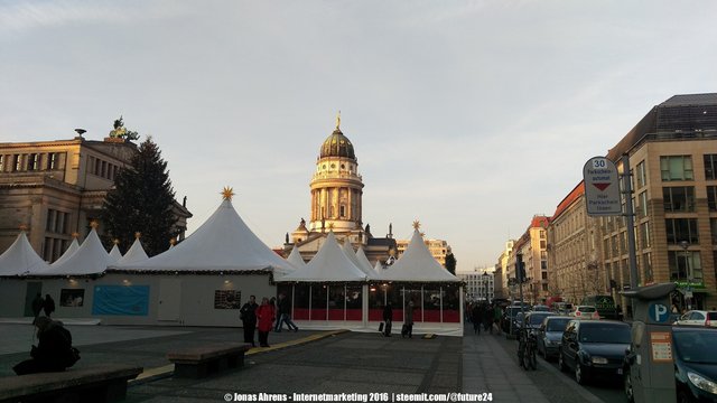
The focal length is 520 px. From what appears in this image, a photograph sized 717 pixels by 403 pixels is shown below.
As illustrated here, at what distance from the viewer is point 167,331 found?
23531 millimetres

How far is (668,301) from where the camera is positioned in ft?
24.4

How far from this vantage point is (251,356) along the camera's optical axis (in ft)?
46.7

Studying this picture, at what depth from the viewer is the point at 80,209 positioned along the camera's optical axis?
211 feet

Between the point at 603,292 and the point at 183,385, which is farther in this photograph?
the point at 603,292

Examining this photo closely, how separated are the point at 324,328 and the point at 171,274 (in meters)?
8.74

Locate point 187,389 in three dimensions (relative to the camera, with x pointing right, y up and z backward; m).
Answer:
(-3.05, -3.35, -9.35)

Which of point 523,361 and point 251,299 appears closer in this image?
point 523,361

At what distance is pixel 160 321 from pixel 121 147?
177ft

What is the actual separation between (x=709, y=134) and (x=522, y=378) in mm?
47142

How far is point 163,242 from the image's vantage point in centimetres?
5034

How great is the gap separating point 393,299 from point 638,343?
2094 cm

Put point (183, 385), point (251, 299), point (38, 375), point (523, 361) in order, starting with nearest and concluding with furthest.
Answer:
point (38, 375) → point (183, 385) → point (523, 361) → point (251, 299)

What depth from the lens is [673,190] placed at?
47.6 meters

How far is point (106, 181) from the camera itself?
70.4 meters

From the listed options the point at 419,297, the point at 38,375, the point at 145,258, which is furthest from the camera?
the point at 145,258

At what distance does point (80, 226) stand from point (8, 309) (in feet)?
121

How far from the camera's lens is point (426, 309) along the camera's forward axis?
28.0 metres

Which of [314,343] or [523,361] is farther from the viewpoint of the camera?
[314,343]

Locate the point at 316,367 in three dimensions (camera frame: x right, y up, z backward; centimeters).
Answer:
(-101, -398, -1255)

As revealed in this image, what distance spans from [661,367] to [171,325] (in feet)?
83.5

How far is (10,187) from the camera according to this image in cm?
5947

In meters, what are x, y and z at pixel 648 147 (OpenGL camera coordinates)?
(26.72, 5.01, -48.38)
